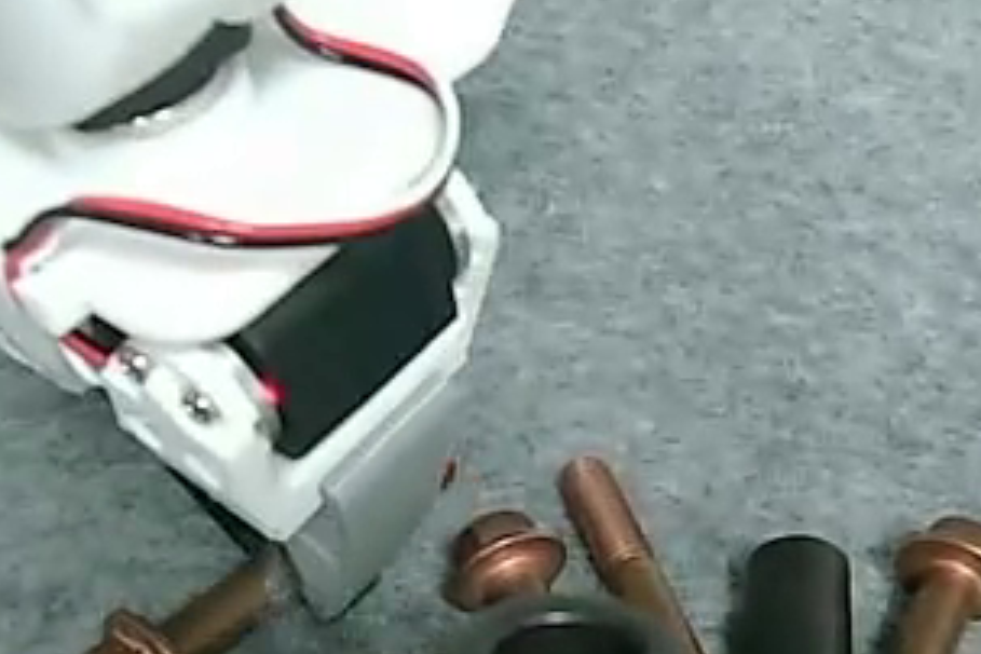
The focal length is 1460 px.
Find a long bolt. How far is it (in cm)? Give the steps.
Location: (506, 558)
Endpoints: (449, 570), (561, 540)
Span in pixels = √((561 − 449)² + (570 − 540)²) = 116 px
True span ≈ 1.9 cm
Distance from the camera = focal length × true span / span in pixels = 1460 × 1.9 / 116 = 23.9 cm
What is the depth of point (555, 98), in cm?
35.3
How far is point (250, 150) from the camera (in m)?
0.174
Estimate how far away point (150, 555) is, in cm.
24.5
